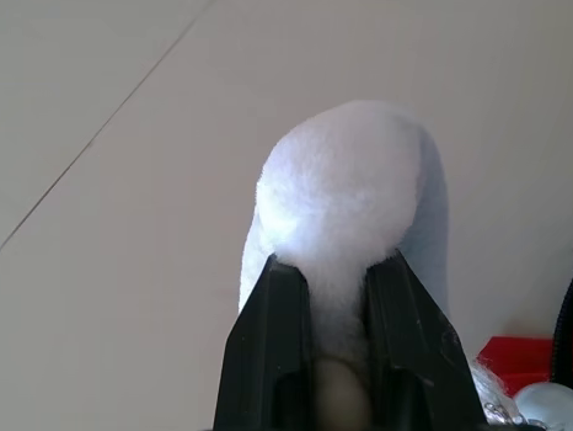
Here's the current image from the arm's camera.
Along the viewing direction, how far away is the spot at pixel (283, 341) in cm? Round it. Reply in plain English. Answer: Depth: 8 cm.
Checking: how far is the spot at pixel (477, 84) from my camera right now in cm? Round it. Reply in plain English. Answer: Roughly 24 cm from the viewpoint.
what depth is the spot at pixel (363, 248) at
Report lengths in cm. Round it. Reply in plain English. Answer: That's 11 cm.
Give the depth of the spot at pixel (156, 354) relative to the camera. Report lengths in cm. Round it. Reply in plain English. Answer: The depth is 23 cm.
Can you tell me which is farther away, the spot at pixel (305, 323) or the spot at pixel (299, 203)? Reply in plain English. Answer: The spot at pixel (299, 203) lies farther out.
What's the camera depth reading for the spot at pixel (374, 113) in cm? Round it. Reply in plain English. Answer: Around 12 cm.
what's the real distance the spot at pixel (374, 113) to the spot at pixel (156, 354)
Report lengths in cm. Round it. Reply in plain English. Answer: I'd say 17 cm.
